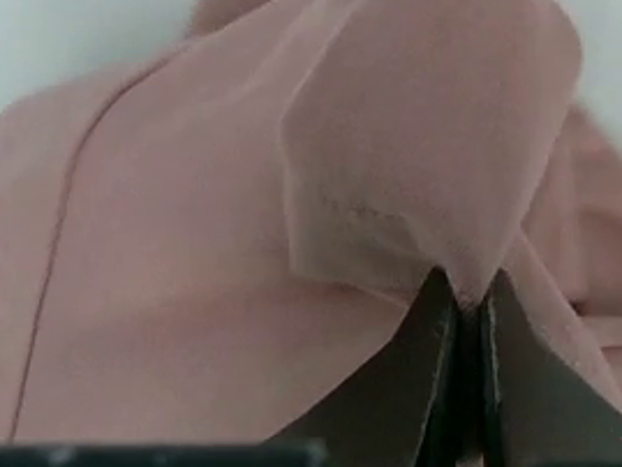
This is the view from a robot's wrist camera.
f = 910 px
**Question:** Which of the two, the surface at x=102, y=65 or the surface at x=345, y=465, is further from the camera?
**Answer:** The surface at x=102, y=65

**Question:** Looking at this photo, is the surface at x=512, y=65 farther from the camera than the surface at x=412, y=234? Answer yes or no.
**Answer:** Yes

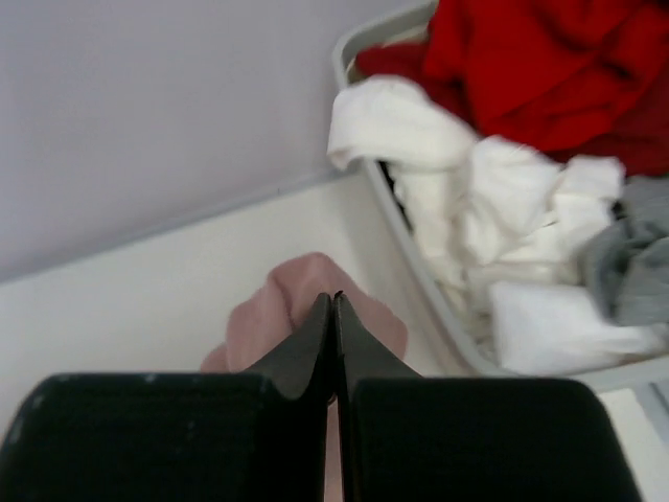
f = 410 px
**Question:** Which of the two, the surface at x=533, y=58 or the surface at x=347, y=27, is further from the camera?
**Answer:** The surface at x=347, y=27

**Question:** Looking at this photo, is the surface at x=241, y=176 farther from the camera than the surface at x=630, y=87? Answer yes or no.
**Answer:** Yes

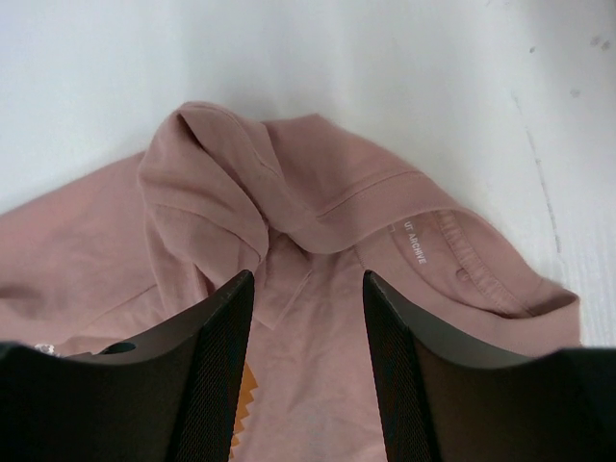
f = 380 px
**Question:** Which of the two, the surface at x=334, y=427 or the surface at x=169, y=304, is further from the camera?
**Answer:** The surface at x=334, y=427

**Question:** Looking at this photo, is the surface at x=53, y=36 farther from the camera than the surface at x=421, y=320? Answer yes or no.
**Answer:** Yes

